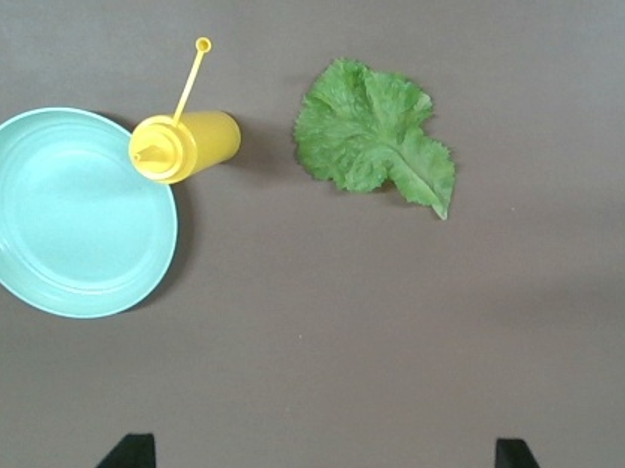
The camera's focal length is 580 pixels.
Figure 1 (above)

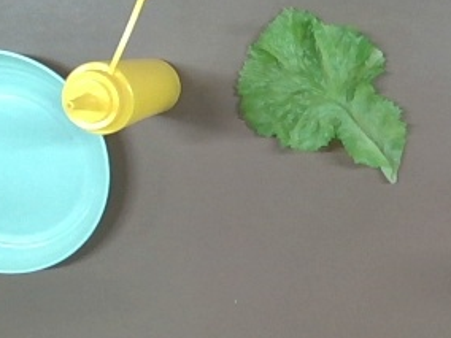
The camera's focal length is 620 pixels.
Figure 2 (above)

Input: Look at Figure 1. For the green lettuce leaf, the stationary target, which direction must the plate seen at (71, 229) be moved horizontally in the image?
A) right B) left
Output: A)
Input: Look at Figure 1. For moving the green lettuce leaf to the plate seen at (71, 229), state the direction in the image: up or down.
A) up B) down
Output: B)
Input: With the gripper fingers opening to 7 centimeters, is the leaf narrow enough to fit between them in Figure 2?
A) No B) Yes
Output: A)
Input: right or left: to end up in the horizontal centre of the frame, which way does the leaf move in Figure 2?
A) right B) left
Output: B)
